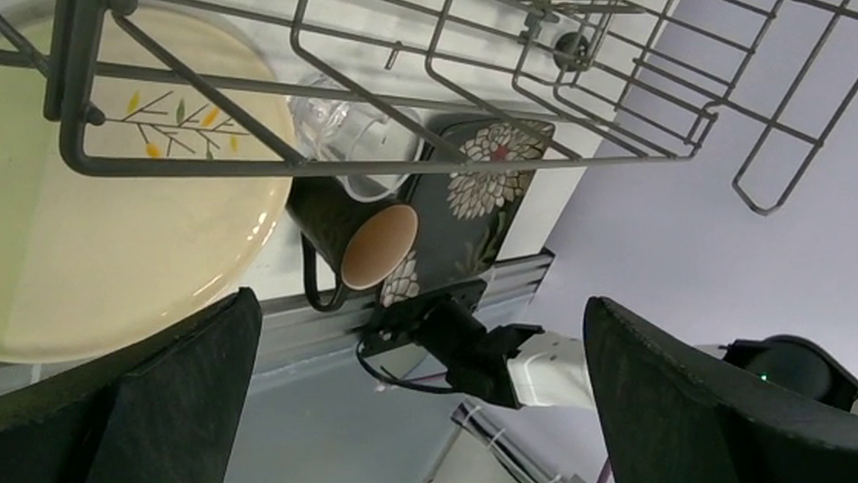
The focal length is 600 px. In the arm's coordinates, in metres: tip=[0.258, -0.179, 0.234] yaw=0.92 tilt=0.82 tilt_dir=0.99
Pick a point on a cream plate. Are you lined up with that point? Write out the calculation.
Cream plate: pixel (75, 264)
Spot straight below the gripper: (53, 9)
Offset right in the image ≈ -0.049 m, after correcting for the viewing angle (in raw pixels, the point is right of the landing spot)
Offset up in the image ≈ -0.128 m
Image right, in the arm's axes = (cos(yaw), sin(yaw)) = (cos(0.92), sin(0.92)) = (0.606, 0.796)
Image up, in the arm's axes = (-sin(yaw), cos(yaw)) = (-0.796, 0.606)
Move = offset right × image right + offset up × image up = -0.049 × (0.606, 0.796) + (-0.128) × (-0.796, 0.606) = (0.072, -0.117) m
Goal = tip + move = (0.258, -0.179) + (0.072, -0.117) = (0.330, -0.296) m
Distance to move = √(0.072² + (-0.117)²) = 0.137 m
Lined up (within 0.02 m)? 0.137 ≥ 0.02, so no
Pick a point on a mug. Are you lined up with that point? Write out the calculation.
Mug: pixel (362, 238)
Spot straight below the gripper: (53, 9)
Offset right in the image ≈ 0.091 m
Offset up in the image ≈ -0.164 m
Image right, in the arm's axes = (cos(yaw), sin(yaw)) = (cos(0.92), sin(0.92)) = (0.606, 0.796)
Image up, in the arm's axes = (-sin(yaw), cos(yaw)) = (-0.796, 0.606)
Move = offset right × image right + offset up × image up = 0.091 × (0.606, 0.796) + (-0.164) × (-0.796, 0.606) = (0.186, -0.027) m
Goal = tip + move = (0.258, -0.179) + (0.186, -0.027) = (0.444, -0.206) m
Distance to move = √(0.186² + (-0.027)²) = 0.188 m
Lined up (within 0.02 m)? 0.188 ≥ 0.02, so no
